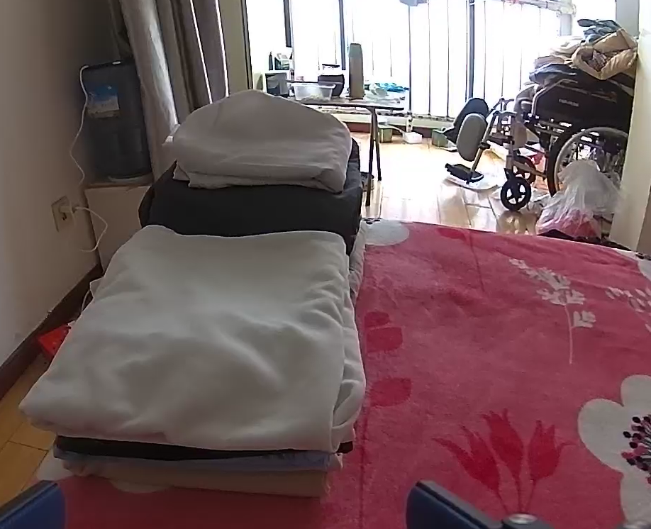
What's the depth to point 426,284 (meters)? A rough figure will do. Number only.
0.75

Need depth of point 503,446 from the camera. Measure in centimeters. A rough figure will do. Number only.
49

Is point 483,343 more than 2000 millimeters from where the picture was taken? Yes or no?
no

